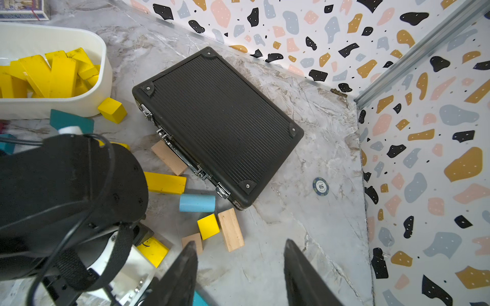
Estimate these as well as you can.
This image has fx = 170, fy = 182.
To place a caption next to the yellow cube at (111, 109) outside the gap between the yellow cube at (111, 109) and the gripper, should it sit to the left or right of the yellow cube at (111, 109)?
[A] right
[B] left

[B] left

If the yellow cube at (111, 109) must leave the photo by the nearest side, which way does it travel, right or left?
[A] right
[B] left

[B] left

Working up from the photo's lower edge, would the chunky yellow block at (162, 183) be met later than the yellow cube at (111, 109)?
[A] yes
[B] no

[B] no

